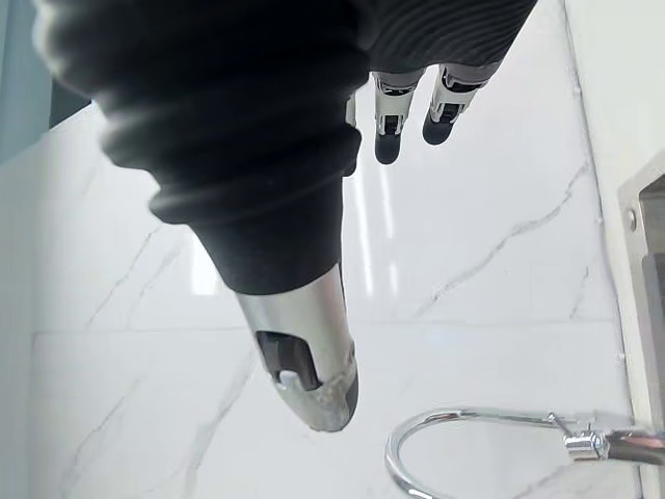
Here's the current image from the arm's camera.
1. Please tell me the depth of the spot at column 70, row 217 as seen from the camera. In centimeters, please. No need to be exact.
80
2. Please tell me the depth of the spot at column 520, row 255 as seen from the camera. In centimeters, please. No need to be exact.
55
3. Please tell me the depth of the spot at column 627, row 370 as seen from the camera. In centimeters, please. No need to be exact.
45
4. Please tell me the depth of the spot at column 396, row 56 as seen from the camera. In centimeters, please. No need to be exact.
9
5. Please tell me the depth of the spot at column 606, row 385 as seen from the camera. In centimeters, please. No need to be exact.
47
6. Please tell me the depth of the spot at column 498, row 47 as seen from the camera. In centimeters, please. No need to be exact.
9
